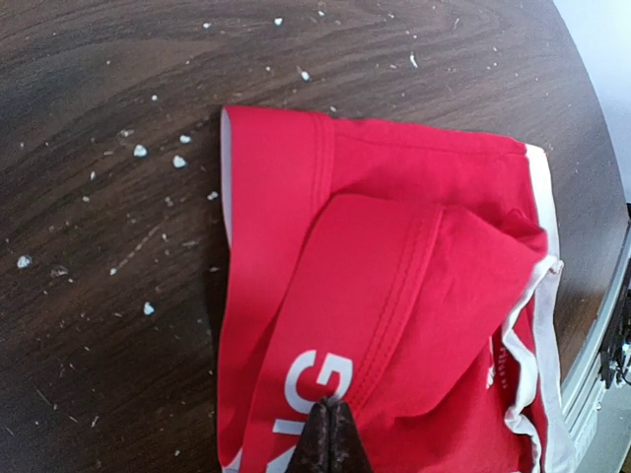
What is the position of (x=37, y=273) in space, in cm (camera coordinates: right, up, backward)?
(-7.9, -0.8, -6.7)

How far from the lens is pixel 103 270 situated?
77mm

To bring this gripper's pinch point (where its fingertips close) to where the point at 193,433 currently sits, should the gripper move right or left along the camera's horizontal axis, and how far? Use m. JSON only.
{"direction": "left", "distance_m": 0.041}

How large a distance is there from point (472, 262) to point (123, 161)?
10.7cm

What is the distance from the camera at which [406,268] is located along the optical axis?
0.291 ft

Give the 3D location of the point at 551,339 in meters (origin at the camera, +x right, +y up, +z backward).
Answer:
(0.131, -0.054, -0.156)

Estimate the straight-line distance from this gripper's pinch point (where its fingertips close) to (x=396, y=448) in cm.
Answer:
2.7

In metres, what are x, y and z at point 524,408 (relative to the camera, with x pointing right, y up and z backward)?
(0.097, -0.079, -0.128)

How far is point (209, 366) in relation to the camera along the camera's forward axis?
0.291 feet

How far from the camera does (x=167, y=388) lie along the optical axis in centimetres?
8.2

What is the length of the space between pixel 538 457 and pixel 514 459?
14 millimetres

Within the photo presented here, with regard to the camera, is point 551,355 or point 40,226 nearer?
point 40,226

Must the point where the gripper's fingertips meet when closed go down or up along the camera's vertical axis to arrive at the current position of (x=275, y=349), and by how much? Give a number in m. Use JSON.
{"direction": "up", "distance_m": 0.025}

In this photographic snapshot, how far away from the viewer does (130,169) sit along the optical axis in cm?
8.1

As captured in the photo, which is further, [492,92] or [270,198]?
[492,92]

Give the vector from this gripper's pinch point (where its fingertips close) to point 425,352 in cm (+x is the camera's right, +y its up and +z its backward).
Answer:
(3.0, 2.0, -0.1)

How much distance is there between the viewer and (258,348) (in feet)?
0.283

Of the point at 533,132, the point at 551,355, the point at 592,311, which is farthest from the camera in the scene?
the point at 592,311

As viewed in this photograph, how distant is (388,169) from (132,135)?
8.7 cm

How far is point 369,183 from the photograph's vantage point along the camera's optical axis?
11.1cm

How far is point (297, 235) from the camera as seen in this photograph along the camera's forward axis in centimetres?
9.0

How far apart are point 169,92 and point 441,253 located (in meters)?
0.095

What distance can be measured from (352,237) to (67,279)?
0.081 meters

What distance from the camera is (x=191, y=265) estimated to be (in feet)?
0.291

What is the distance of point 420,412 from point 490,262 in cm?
5.5

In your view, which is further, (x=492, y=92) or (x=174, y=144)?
(x=492, y=92)

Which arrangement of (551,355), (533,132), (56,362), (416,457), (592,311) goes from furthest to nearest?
(592,311) > (533,132) > (551,355) > (416,457) > (56,362)
